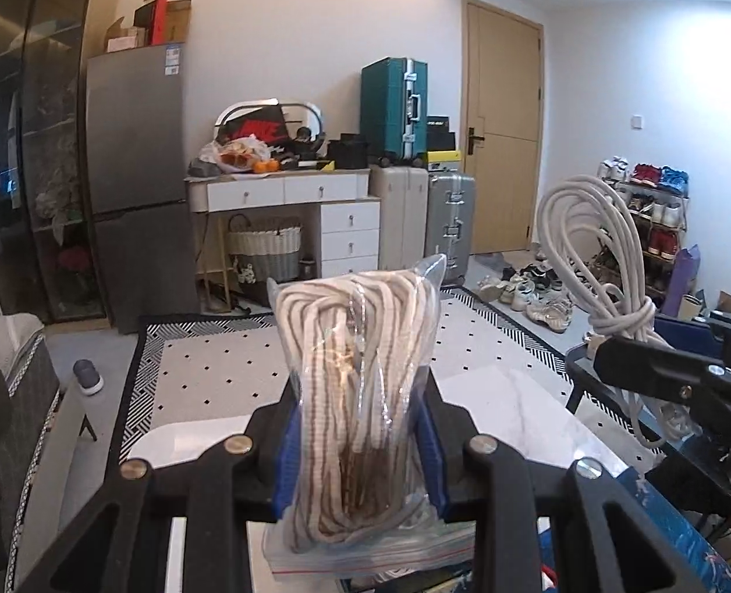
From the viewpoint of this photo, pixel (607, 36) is 1.68 m away.
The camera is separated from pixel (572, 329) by 1.70 m.
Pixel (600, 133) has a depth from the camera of 2.04 m.
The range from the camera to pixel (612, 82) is 1.81 m.
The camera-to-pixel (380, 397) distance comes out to 0.10 m.
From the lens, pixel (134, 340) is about 1.44 m away.
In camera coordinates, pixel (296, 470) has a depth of 0.09 m.
